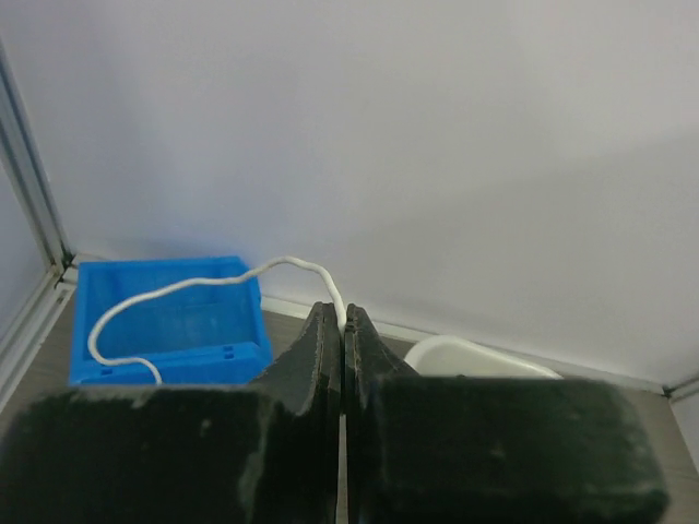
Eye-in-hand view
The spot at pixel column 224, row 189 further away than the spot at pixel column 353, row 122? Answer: Yes.
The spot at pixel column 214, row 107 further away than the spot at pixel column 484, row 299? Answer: No.
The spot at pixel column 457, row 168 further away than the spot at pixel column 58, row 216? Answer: No.
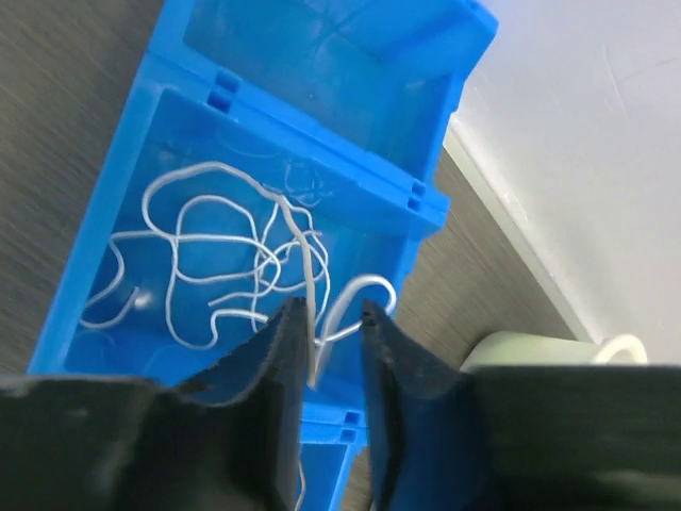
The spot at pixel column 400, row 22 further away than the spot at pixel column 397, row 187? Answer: Yes.
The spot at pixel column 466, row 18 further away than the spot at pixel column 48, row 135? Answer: Yes.
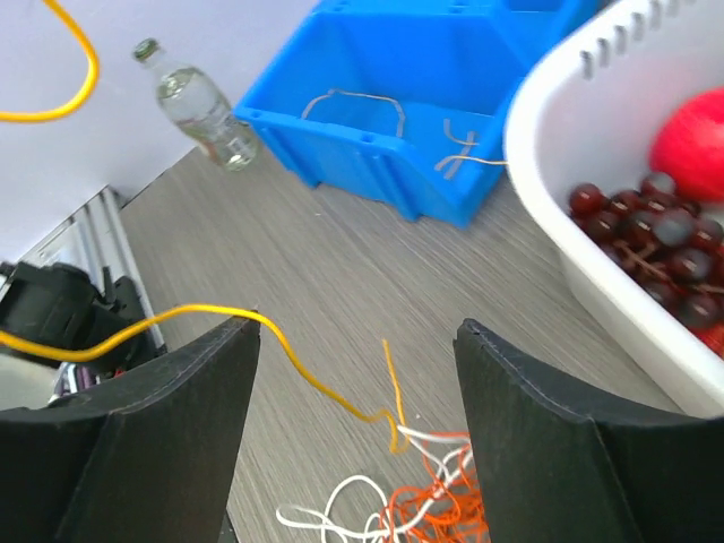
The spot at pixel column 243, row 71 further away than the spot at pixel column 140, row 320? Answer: Yes.
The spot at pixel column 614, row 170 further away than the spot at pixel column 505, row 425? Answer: Yes.
